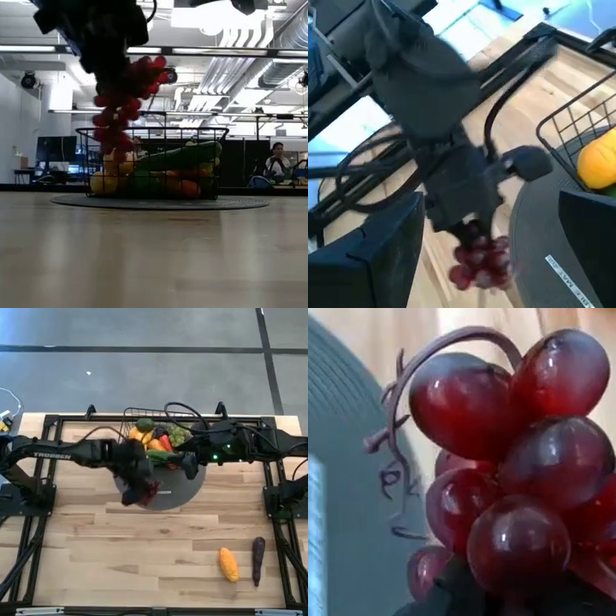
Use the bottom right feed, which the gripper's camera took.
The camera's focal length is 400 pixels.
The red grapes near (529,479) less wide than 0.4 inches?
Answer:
No.
